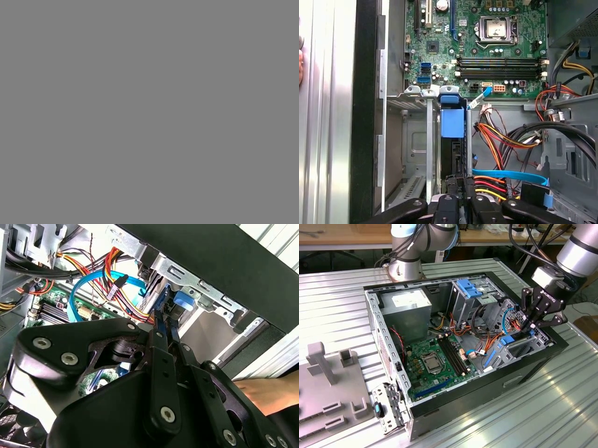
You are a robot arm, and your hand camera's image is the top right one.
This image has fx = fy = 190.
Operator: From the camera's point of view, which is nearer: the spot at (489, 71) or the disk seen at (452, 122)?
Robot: disk seen at (452, 122)
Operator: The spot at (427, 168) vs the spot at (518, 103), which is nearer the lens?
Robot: spot at (427, 168)
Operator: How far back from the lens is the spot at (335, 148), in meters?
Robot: 0.330
